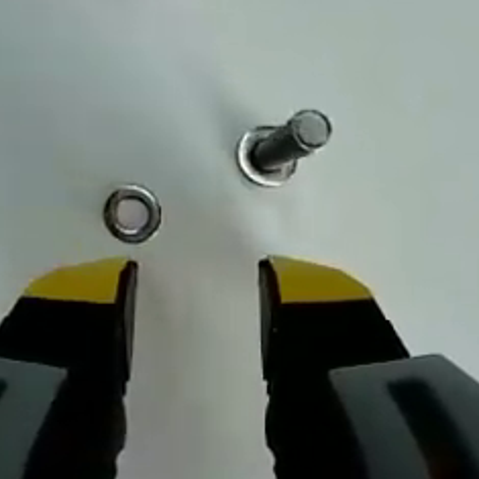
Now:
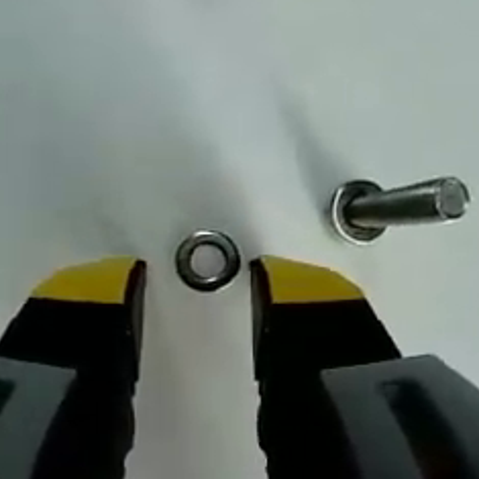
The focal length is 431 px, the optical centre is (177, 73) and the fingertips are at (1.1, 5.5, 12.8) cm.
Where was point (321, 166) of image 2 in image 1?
[230, 118]
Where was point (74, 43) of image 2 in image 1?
[0, 34]
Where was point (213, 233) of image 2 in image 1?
[136, 187]
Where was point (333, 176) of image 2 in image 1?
[239, 125]
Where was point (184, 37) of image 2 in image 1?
[95, 15]
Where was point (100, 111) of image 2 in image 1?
[30, 91]
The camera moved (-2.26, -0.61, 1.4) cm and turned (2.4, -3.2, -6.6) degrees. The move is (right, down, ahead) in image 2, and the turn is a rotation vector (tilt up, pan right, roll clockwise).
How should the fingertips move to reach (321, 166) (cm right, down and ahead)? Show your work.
Match in image 1: (230, 118)
Lens distortion: too large to triangulate
Depth ≈ 13.5 cm
Right of the camera ≈ 4.8 cm
Down from the camera ≈ 3.1 cm
From the fingertips = (right, down, depth) - fingertips = (4.8, 3.1, 13.5) - (1.1, 5.5, 12.8) = (3.7, -2.4, 0.7) cm
Between the fingers? no
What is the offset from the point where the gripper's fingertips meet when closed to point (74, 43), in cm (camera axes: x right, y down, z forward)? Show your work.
Match in image 1: (0, 34)
Lens distortion: too large to triangulate
Depth ≈ 15.1 cm
Right of the camera = (x - centre x) × depth / focal length = (74 - 177) × 15.1 / 431 = -3.6 cm
Down from the camera = (y - centre y) × depth / focal length = (43 - 73) × 15.1 / 431 = -1.1 cm
From the fingertips = (right, down, depth) - fingertips = (-3.6, -1.1, 15.1) - (1.1, 5.5, 12.8) = (-4.7, -6.6, 2.3) cm
Between the fingers? no
